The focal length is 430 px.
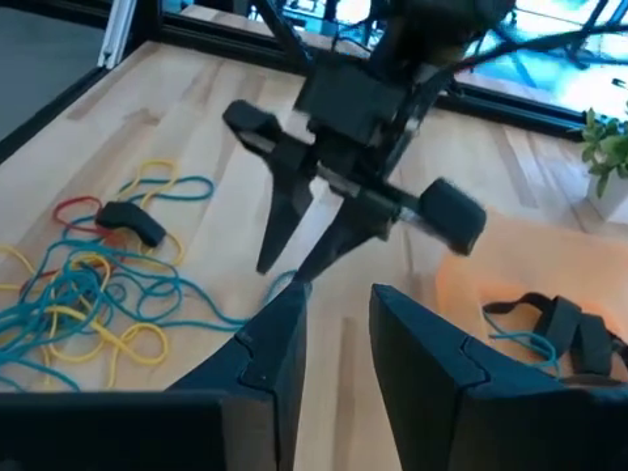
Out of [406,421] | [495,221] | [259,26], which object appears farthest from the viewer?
[259,26]

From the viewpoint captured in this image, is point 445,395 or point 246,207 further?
point 246,207

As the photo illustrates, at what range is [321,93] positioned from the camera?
23.0 centimetres

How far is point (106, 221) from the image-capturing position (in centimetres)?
32.9

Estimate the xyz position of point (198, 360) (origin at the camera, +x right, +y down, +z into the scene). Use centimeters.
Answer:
(-7.6, 8.2, 27.9)

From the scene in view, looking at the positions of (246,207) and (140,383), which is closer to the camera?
(140,383)

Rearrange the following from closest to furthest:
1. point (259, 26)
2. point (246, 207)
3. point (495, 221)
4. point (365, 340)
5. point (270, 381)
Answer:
point (270, 381) < point (365, 340) < point (495, 221) < point (246, 207) < point (259, 26)

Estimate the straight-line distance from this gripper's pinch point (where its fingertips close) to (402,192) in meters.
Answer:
0.17

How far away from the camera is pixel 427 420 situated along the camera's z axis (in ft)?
0.24

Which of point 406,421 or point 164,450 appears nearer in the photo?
point 164,450

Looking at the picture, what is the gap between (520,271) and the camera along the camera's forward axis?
0.38m

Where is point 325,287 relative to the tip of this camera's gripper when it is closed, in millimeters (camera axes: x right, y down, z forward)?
(0, 24, 237)

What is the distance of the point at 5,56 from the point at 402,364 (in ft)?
8.64

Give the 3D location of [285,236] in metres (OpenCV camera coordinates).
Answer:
(-0.019, 0.000, 0.293)

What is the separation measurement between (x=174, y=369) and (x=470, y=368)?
24.3 centimetres

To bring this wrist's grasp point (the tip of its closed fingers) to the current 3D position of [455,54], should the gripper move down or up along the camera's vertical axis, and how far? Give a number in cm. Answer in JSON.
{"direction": "up", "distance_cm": 12.2}

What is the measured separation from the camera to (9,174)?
362 mm

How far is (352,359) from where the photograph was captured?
30.4 centimetres

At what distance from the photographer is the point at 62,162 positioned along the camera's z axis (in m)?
0.39

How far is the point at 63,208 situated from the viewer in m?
0.35

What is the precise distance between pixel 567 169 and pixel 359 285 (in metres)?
0.40

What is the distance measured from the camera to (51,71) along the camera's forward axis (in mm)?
2027

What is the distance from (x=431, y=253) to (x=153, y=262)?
0.803 feet

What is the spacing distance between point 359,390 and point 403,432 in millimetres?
215

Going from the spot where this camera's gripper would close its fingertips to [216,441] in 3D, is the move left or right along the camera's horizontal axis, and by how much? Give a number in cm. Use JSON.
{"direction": "left", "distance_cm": 1.6}

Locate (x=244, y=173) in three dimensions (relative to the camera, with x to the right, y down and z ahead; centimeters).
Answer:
(-7.1, -6.3, 43.0)

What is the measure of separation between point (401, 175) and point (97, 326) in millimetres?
343
